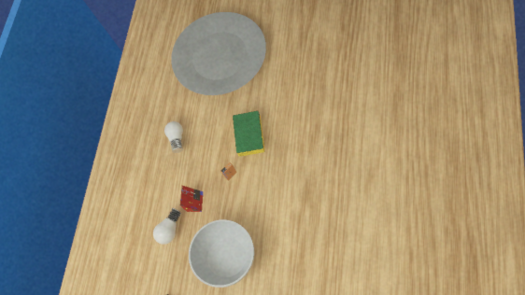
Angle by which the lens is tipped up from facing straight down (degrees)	24°
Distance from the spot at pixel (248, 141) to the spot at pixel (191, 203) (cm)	18.2 cm
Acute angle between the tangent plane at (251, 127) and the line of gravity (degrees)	90°
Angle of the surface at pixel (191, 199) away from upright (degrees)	33°
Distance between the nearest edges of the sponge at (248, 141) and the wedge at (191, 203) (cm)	11.2 cm
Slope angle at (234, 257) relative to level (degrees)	0°
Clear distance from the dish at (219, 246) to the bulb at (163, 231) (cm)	5.5 cm
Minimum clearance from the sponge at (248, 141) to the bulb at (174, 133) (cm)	12.0 cm
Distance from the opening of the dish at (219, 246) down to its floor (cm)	5.1 cm
